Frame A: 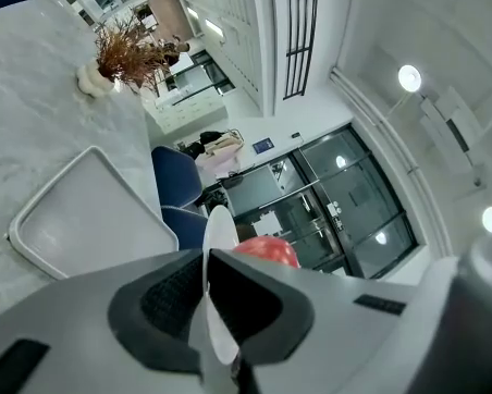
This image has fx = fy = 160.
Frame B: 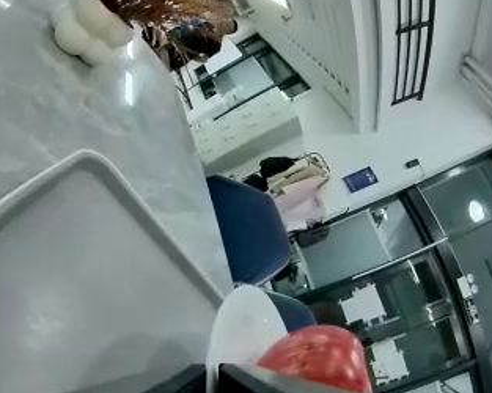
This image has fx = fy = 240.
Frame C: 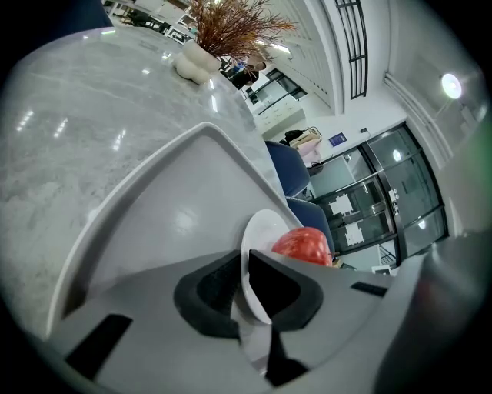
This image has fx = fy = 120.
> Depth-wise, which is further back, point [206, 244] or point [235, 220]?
Point [235, 220]
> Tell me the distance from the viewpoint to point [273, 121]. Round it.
11 feet
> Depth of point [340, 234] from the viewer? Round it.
8 feet
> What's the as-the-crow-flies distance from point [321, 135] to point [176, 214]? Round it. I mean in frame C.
12 feet
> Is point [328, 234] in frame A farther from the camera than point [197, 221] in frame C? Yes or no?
Yes
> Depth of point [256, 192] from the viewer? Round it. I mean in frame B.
3 feet
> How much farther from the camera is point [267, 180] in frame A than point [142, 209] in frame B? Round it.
12 feet
